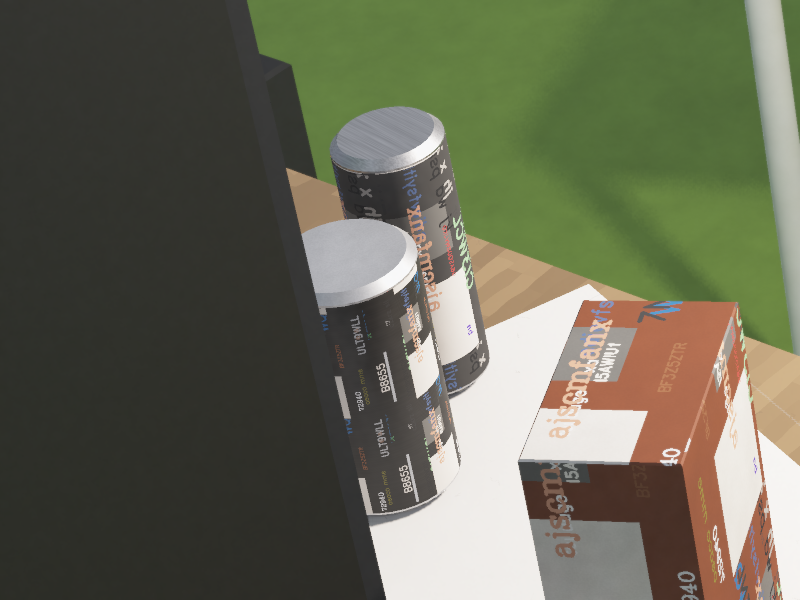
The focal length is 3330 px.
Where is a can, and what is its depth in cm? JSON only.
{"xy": [384, 362], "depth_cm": 144.6}
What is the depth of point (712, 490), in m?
1.27
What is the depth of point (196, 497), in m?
1.20
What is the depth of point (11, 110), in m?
1.09
